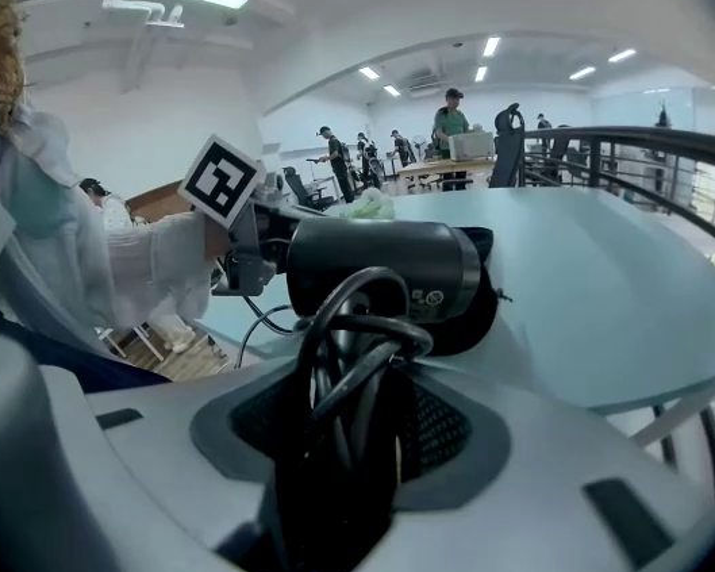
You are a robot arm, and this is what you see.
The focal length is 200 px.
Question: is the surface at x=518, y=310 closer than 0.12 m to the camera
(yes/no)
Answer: no

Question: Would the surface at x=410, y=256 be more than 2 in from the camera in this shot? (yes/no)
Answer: yes

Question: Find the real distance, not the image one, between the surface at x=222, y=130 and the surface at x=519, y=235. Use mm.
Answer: Close to 3604 mm.

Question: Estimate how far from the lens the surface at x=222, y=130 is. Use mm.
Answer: I'd estimate 2112 mm.

